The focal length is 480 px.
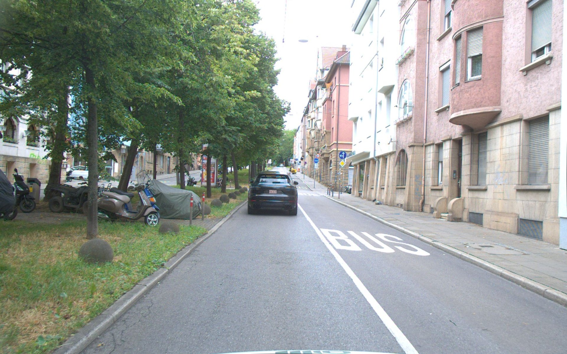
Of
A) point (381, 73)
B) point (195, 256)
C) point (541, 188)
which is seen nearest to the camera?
point (195, 256)

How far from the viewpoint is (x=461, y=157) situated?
20.0m

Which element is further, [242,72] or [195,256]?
[242,72]

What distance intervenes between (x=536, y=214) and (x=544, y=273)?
5.69m

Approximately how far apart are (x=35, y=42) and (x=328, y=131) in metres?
52.8

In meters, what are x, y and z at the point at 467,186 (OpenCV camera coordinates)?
(6.87, 0.44, 18.33)

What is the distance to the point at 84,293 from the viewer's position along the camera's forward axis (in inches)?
212

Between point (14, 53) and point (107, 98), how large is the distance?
3.13m

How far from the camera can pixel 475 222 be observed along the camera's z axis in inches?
679

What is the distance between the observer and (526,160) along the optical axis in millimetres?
14232

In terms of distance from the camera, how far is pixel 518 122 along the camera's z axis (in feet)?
47.7

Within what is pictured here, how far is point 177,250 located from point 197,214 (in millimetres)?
7152

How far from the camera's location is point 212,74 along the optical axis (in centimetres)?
1567

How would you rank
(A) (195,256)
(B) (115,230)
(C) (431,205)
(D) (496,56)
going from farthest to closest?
(C) (431,205)
(D) (496,56)
(B) (115,230)
(A) (195,256)

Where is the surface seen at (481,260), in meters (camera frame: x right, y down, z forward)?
(3.93, 1.67, 9.68)

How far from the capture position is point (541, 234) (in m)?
13.1

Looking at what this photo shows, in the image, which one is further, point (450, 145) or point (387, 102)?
point (387, 102)

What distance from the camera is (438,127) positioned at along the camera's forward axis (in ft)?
71.6

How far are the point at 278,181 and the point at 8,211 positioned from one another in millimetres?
8908

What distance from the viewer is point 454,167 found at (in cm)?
2002

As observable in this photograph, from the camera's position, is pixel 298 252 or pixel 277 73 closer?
pixel 298 252

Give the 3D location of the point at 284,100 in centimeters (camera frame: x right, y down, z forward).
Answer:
(-27, -483, 3287)

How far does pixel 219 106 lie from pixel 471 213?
10.00m
